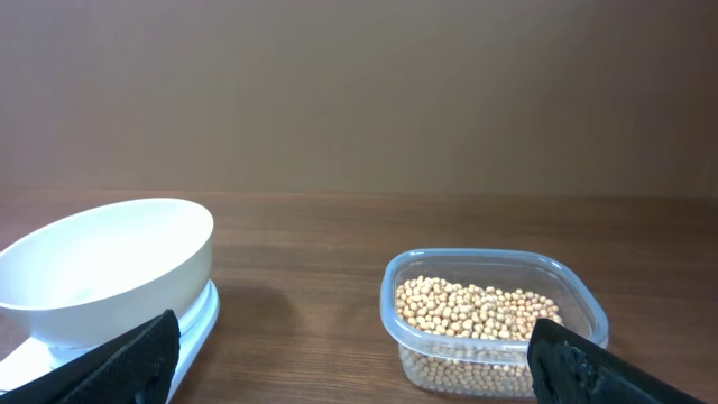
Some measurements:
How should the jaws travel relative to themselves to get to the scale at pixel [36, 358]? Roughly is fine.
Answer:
Approximately 27 cm left, 17 cm down and 14 cm forward.
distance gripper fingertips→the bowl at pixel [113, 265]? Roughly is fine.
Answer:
Approximately 36 cm.
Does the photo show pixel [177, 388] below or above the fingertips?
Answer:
Pixel [177, 388] appears below the fingertips in the photo.
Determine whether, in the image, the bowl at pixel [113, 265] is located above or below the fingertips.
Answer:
In the image, the bowl at pixel [113, 265] is above the fingertips.
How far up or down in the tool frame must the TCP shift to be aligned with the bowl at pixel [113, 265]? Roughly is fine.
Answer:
For the arm to point straight at the bowl at pixel [113, 265], its up/down shift in the end effector's frame is 14 cm down.
